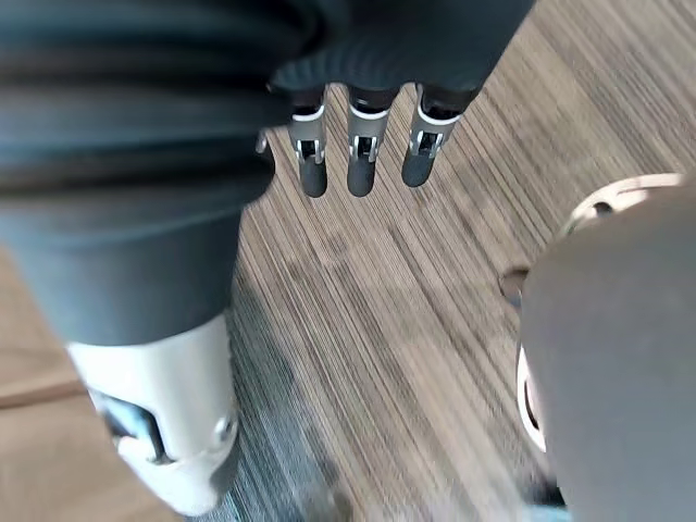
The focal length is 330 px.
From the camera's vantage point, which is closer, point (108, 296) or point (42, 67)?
point (42, 67)

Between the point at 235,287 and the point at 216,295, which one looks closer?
the point at 216,295

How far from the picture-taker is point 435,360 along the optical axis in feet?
1.799

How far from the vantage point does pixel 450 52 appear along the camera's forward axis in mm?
70

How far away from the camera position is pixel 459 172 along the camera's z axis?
54.5 centimetres

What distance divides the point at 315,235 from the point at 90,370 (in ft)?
1.694

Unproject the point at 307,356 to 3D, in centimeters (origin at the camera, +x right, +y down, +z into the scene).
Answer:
(-5.8, 15.0, 59.8)

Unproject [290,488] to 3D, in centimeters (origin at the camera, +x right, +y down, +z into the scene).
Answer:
(-8.6, 38.2, 58.3)

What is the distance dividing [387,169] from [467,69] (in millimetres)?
526

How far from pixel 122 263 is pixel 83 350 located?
0.050 metres

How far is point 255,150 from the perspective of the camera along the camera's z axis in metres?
0.065

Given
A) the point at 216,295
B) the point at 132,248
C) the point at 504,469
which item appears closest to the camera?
the point at 132,248

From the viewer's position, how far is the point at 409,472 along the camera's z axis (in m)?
0.546

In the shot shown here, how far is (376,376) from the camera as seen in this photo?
56.8 cm

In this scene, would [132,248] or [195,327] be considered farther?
[195,327]

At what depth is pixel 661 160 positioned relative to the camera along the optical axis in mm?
475

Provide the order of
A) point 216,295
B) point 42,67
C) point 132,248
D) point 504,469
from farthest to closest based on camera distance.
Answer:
point 504,469 → point 216,295 → point 132,248 → point 42,67

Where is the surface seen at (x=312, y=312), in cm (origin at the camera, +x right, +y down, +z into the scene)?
(-4.9, 7.1, 60.1)

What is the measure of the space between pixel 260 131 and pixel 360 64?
0.086 feet

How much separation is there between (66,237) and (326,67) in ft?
0.191

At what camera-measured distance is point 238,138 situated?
60 millimetres

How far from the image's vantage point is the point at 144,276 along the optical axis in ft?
0.231

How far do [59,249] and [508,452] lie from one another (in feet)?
2.052
